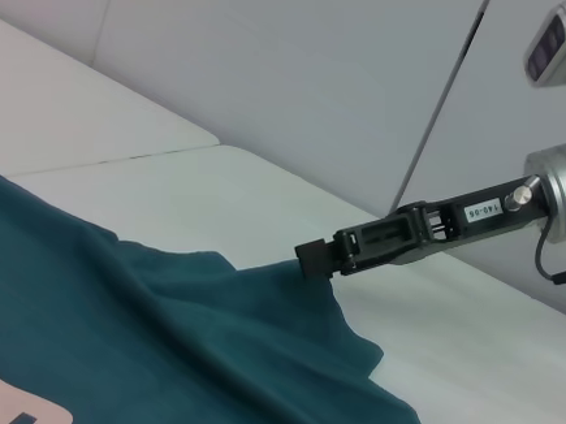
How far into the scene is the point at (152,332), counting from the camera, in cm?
41.6 cm
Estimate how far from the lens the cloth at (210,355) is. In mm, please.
408 mm
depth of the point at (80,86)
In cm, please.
81.5 cm
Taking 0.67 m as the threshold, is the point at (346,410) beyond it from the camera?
no
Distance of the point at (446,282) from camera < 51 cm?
no
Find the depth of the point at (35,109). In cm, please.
69.3 cm
